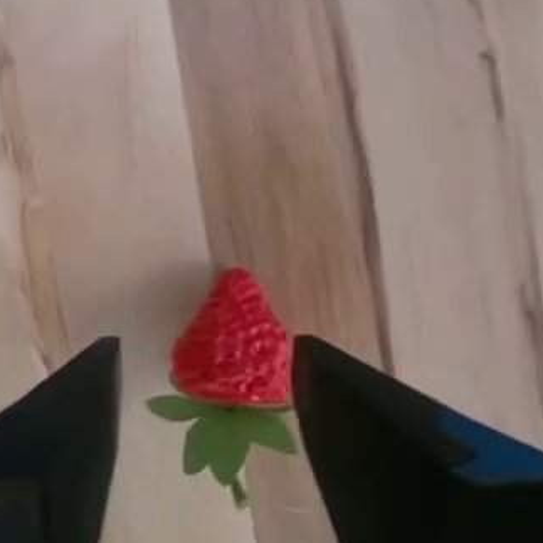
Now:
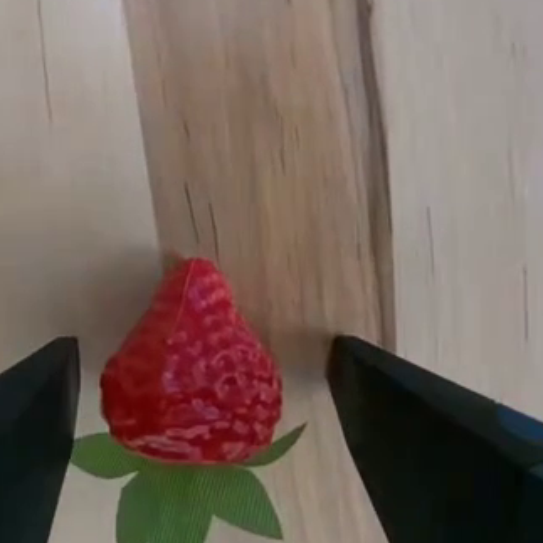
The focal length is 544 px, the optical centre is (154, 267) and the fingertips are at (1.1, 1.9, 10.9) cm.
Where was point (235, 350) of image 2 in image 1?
[265, 327]
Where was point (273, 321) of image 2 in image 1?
[294, 309]
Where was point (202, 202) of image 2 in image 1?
[240, 228]
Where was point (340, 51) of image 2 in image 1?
[333, 123]
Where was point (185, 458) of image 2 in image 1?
[231, 396]
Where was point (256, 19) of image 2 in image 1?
[275, 105]
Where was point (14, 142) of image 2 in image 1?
[109, 190]
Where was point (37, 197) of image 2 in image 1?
[124, 227]
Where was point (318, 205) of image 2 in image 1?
[325, 231]
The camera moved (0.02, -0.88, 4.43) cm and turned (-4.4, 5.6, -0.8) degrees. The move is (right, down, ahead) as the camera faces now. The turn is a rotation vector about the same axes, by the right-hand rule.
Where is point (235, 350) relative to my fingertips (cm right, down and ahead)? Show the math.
In image 1: (265, 327)
Lens distortion: small
Corrected for the turn = (265, 327) rotated by (4.4, -5.6, 0.8) degrees = (210, 286)
Parallax in y = 286 - 350 = -64 px
Pixels from centre = 286 - 267 = 19 px
Depth = (focal length * move down - pixels from centre * move ahead) / parallax = (544 * (-0.88) - 19 * 4.43) / (-64) = (-478.72 - 84.17) / (-64) = -562.89 / (-64) = 8.8 cm
Right of the camera = (x - centre x) * depth / focal length = (235 - 154) * 8.8 / 544 = 1.3 cm
Down from the camera = (y - centre y) * depth / focal length = (350 - 267) * 8.8 / 544 = 1.3 cm
Offset = (right, down, depth) - fingertips = (1.3, 1.3, 8.8) - (1.1, 1.9, 10.9) = (0.2, -0.6, -2.1) cm
If I closed now, would that point be between the fingertips? maybe
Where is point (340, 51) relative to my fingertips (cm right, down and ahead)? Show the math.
In image 1: (333, 123)
Lens distortion: small
Corrected for the turn = (333, 123) rotated by (4.4, -5.6, 0.8) degrees = (281, 84)
Parallax in x = 281 - 340 = -59 px
Pixels from centre = 281 - 154 = 127 px
Depth = (focal length * move right - pixels from centre * move ahead) / parallax = (544 * 0.02 - 127 * 4.43) / (-59) = (10.88 - 562.61) / (-59) = -551.73 / (-59) = 9.4 cm
Right of the camera = (x - centre x) * depth / focal length = (340 - 154) * 9.4 / 544 = 3.2 cm
Down from the camera = (y - centre y) * depth / focal length = (51 - 267) * 9.4 / 544 = -3.7 cm
Offset = (right, down, depth) - fingertips = (3.2, -3.7, 9.4) - (1.1, 1.9, 10.9) = (2.1, -5.6, -1.5) cm
If I closed now, would that point be between the fingertips? no
